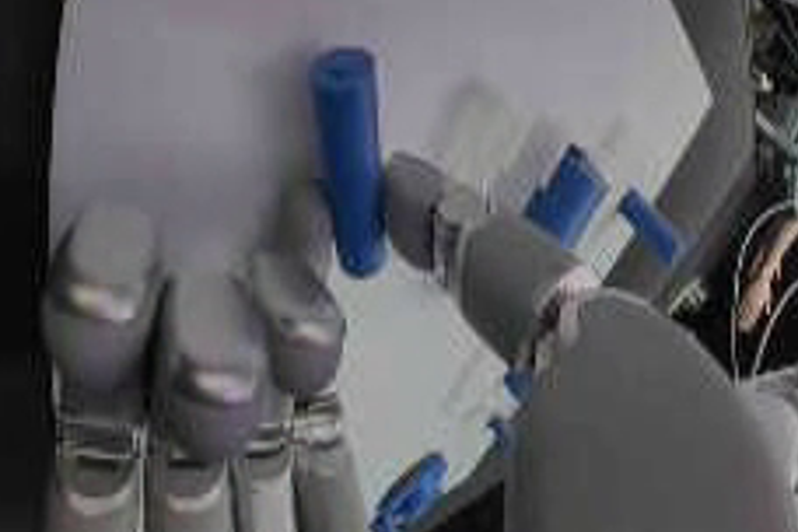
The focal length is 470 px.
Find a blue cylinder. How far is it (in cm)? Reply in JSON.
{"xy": [341, 82], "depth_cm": 9.8}
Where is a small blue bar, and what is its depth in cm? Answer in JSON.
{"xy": [652, 229], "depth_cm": 24.5}
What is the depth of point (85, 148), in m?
0.082
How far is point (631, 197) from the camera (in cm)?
25.5
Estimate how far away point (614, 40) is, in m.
0.169
